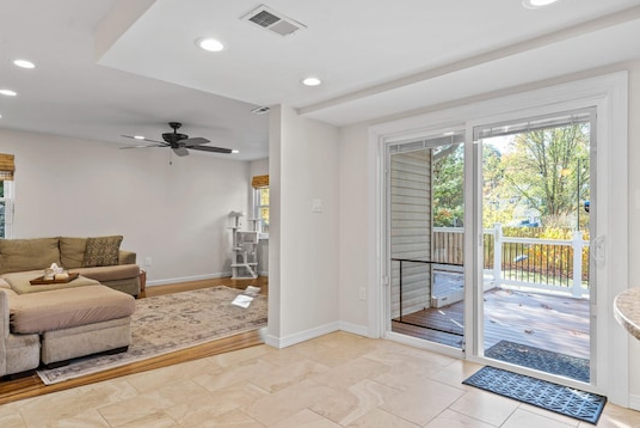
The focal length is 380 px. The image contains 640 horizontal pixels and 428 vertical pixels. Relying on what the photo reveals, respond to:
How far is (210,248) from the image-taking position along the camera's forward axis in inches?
295

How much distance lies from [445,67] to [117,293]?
3291 mm

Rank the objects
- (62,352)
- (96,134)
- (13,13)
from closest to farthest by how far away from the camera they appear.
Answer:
(13,13), (62,352), (96,134)

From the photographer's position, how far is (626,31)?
2069 mm

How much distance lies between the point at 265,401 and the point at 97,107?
3.78 metres

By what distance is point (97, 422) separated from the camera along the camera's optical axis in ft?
6.84

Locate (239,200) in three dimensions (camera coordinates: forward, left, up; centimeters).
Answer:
(801, 174, 28)

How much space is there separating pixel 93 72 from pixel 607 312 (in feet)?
14.2

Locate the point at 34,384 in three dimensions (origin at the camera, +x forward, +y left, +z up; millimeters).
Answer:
(2607, 2079, -1237)

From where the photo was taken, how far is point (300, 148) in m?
3.68

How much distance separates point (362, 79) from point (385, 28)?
0.76 m

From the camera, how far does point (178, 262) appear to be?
6.99 m

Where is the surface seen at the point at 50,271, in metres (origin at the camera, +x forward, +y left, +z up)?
(3.95, 2.92, -0.63)

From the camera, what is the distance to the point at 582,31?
2.10 metres

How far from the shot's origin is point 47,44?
2.73m

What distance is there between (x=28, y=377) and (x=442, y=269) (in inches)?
138

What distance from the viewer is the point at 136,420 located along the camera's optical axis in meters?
2.12

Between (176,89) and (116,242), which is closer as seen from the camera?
(176,89)

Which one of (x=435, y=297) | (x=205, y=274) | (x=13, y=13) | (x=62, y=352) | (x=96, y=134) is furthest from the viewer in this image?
(x=205, y=274)

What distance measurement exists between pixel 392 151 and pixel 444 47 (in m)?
1.46

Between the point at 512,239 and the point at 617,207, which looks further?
the point at 512,239

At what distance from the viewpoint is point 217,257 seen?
24.9ft
